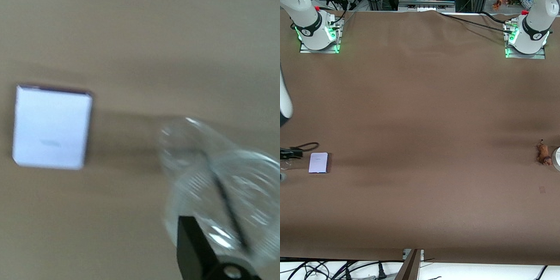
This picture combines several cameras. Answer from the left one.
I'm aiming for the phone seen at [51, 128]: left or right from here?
left
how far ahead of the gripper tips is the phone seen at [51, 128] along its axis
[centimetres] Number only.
19.4
